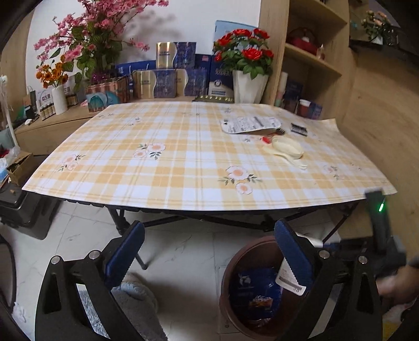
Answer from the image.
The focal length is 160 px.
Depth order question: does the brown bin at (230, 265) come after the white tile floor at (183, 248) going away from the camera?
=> no
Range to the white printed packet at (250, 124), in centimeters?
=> 42.9 cm
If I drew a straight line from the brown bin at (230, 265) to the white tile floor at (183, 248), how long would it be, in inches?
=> 16.0 in
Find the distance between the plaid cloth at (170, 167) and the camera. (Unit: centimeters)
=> 27.3 cm
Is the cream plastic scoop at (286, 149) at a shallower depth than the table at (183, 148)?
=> no
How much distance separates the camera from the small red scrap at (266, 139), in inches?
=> 15.3 in
